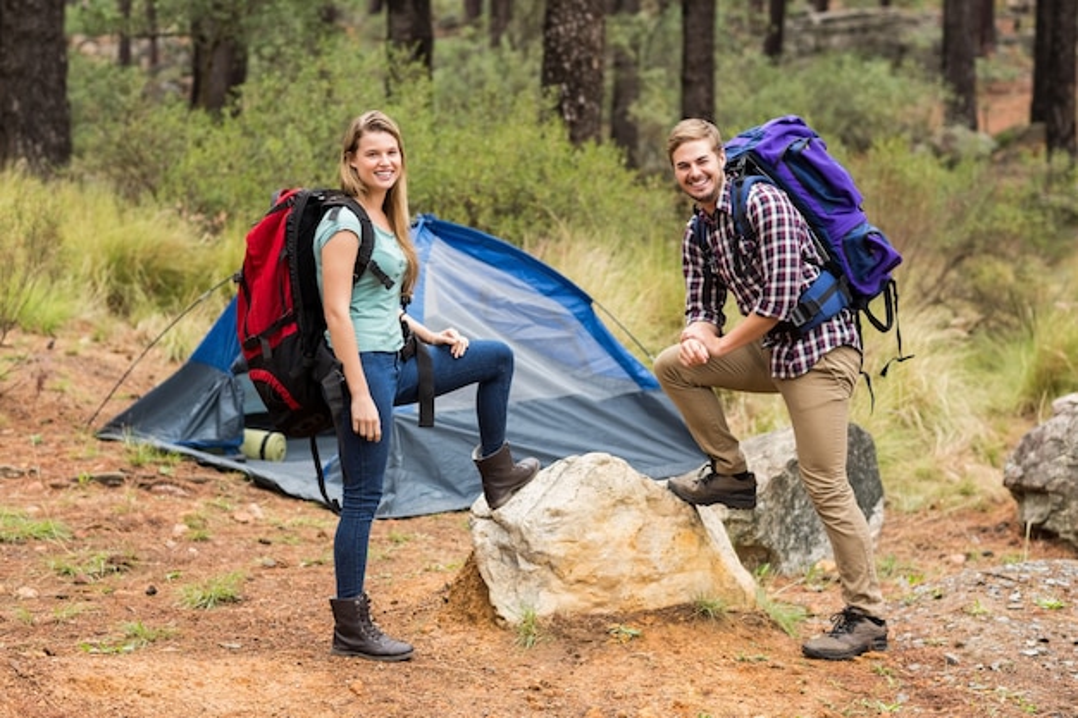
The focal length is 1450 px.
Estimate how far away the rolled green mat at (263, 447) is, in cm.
780.9
